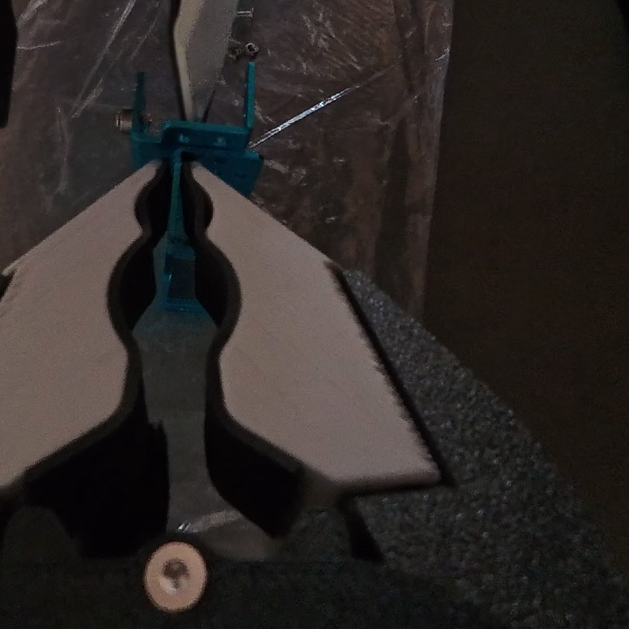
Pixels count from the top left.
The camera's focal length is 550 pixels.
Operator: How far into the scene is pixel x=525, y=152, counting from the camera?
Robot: 236 mm
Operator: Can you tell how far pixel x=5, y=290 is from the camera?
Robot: 82 mm
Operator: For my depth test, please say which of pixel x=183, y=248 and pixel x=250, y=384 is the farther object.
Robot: pixel x=183, y=248
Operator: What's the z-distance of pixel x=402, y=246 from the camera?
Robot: 209 mm
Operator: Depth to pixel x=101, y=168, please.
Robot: 181 mm
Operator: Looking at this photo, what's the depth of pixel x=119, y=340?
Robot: 79 mm
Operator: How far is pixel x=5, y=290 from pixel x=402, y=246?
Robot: 151 mm
